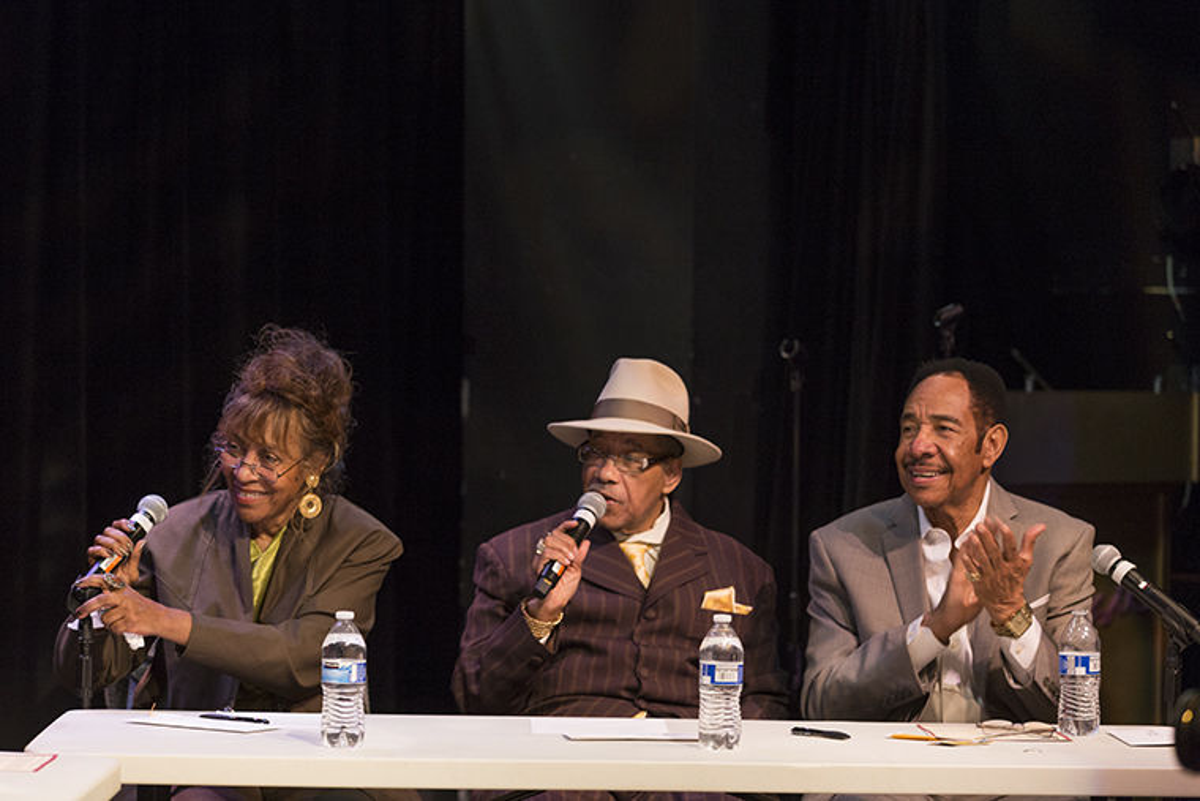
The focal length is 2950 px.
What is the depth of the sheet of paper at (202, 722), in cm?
617.2
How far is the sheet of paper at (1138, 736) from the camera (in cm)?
634.0
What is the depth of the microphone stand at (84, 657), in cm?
646.1
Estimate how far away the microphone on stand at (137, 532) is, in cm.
655.1
